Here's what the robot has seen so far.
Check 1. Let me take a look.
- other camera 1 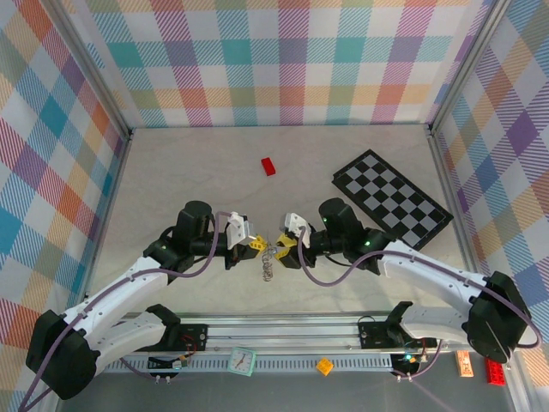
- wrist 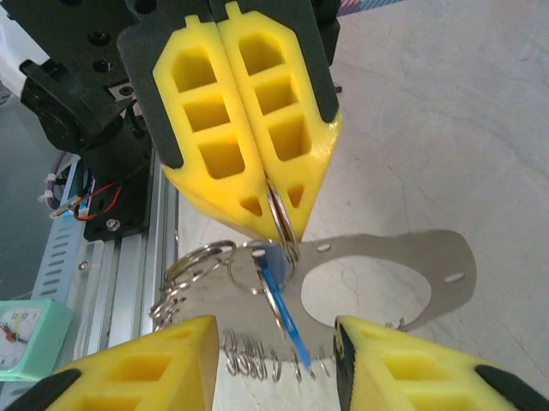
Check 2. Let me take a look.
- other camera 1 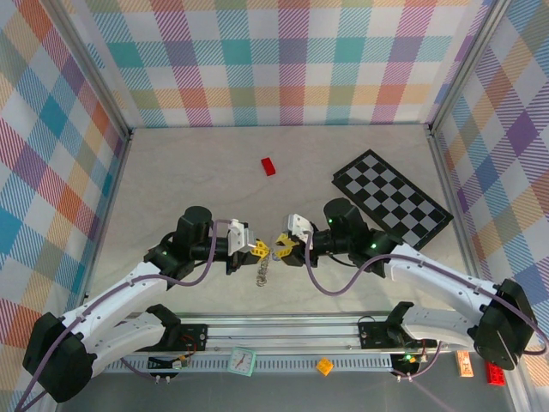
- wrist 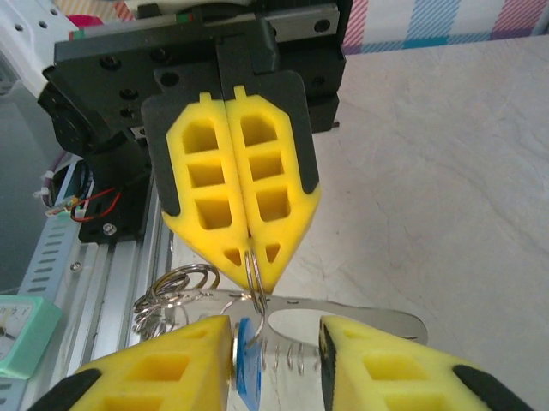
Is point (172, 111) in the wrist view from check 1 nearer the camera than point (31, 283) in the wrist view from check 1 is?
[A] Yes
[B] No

A

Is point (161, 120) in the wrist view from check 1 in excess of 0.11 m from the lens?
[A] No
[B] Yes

A

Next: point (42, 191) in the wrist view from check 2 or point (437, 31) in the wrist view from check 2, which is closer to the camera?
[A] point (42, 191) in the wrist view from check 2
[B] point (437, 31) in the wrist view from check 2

A

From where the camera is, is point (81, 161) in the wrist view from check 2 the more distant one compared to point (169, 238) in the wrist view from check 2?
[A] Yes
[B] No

A

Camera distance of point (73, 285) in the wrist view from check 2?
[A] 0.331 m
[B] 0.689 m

A

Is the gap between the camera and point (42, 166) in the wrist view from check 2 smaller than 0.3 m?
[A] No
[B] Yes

A

